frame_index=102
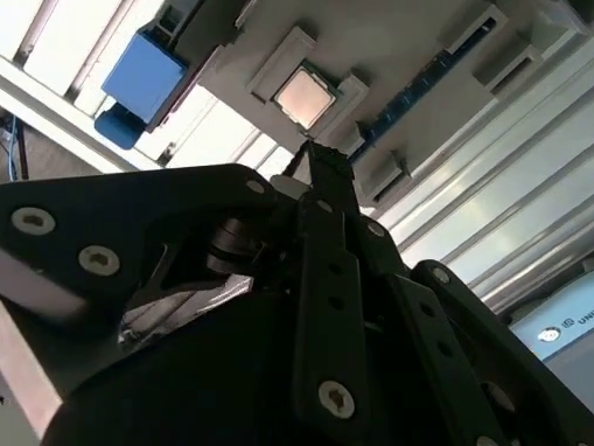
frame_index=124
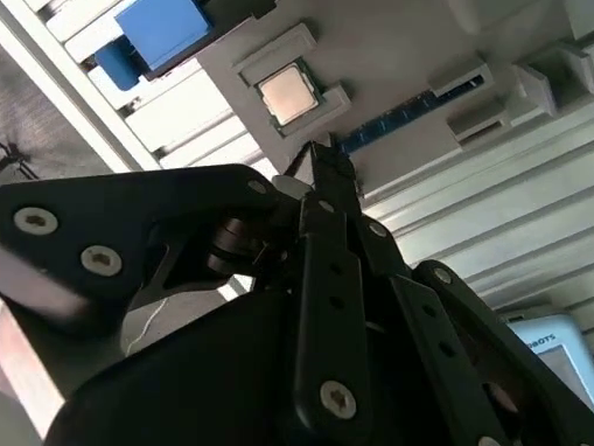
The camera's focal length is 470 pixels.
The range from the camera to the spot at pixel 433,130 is 33.0 cm.
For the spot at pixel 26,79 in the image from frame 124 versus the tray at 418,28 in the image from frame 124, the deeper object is the spot at pixel 26,79 in the image from frame 124.
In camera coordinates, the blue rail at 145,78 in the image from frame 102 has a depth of 16.0 cm.
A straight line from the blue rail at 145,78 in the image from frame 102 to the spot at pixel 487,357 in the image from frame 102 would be 13.7 cm long.
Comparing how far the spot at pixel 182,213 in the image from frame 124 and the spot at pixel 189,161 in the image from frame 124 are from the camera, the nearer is the spot at pixel 182,213 in the image from frame 124.
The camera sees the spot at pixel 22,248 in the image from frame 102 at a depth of 6.8 cm.
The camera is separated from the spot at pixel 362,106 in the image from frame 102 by 32.1 cm.
